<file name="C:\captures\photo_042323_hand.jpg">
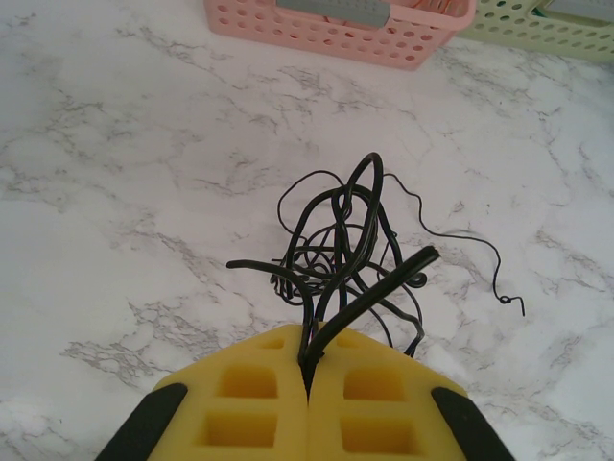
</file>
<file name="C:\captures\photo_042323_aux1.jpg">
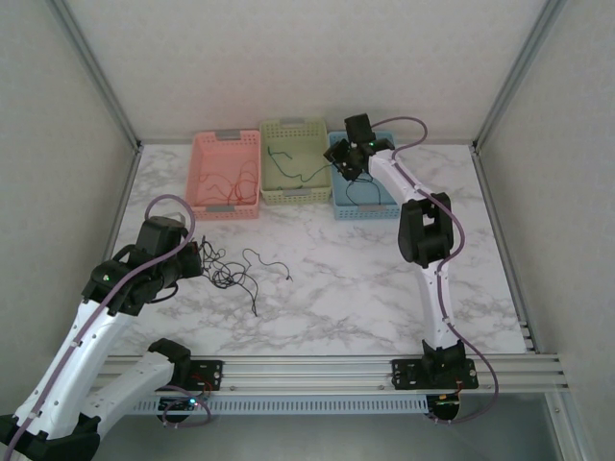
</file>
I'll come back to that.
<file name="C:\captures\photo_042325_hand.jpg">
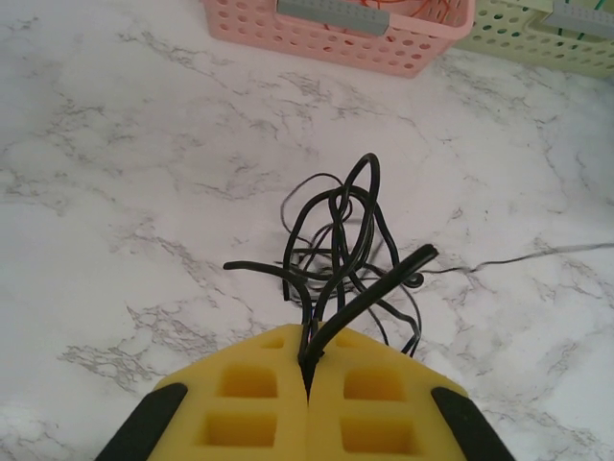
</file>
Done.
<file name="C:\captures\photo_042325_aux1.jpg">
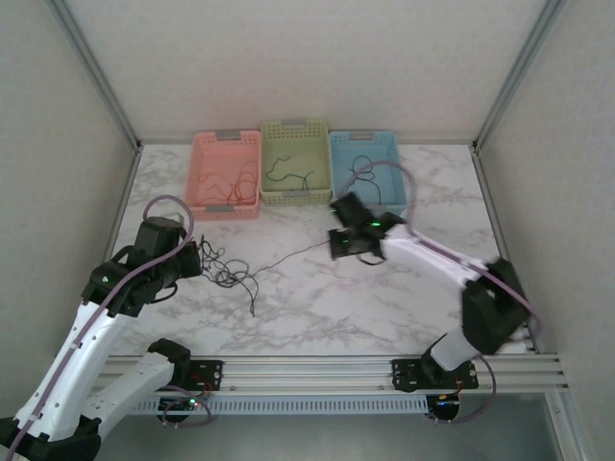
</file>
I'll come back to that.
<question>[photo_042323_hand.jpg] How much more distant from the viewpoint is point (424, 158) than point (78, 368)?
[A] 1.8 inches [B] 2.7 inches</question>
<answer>[B]</answer>
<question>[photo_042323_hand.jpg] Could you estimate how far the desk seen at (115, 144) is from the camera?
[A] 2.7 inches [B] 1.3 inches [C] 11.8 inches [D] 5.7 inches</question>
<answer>[C]</answer>
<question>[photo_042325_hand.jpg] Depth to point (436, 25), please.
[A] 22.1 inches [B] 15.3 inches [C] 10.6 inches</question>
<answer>[C]</answer>
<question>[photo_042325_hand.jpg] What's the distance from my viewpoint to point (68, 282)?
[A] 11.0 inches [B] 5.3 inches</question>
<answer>[A]</answer>
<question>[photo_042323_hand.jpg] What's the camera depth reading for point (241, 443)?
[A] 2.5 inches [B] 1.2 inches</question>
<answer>[A]</answer>
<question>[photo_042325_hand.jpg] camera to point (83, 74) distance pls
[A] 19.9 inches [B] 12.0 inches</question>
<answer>[B]</answer>
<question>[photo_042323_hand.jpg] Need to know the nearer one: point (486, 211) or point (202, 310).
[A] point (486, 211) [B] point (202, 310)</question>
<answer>[B]</answer>
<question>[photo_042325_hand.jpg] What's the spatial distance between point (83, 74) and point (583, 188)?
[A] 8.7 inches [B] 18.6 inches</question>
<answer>[B]</answer>
